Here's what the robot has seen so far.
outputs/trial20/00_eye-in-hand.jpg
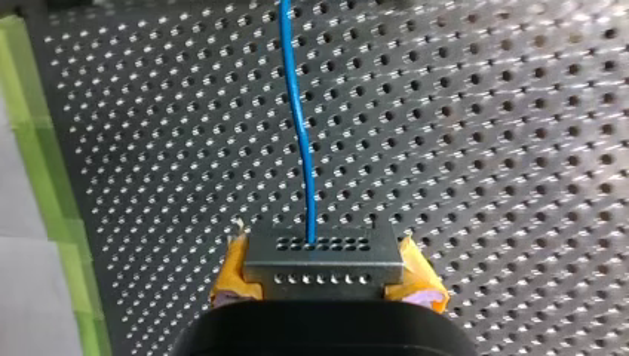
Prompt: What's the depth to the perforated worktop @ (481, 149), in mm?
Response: 316

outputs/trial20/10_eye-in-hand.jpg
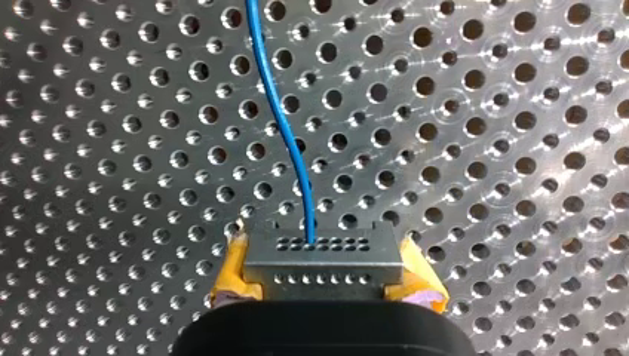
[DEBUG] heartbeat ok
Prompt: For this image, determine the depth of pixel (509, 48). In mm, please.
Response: 185

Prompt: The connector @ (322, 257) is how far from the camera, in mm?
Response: 125

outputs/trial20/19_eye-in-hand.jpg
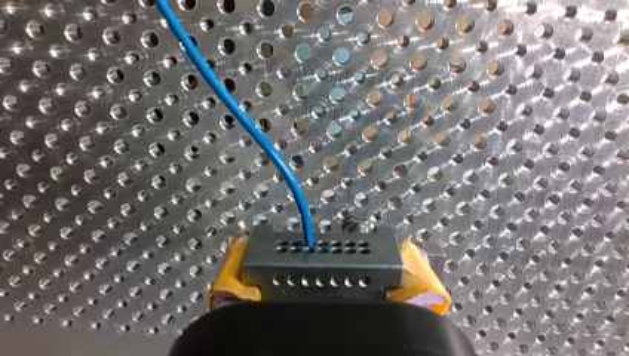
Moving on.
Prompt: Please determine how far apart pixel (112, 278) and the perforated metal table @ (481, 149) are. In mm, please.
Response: 244

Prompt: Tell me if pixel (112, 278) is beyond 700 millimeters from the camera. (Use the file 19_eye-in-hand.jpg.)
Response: No

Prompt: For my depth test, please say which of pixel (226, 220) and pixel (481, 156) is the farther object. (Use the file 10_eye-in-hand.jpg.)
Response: pixel (226, 220)

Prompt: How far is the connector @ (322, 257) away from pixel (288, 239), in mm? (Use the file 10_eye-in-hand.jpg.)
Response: 14

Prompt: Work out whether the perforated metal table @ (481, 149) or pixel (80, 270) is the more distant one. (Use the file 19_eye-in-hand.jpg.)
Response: pixel (80, 270)

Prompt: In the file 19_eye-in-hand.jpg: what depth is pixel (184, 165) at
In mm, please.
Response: 261

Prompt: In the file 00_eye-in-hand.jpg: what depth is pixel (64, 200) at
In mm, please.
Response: 444

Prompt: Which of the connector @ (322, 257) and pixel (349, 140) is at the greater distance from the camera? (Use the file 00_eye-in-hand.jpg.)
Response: pixel (349, 140)

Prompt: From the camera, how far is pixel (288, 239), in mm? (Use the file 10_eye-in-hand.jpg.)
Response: 134

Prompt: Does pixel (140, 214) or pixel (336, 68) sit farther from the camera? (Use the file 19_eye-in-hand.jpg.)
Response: pixel (140, 214)

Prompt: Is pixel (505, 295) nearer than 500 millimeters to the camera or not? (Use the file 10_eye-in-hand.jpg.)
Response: Yes

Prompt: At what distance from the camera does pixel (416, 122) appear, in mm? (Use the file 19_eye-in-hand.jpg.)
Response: 247

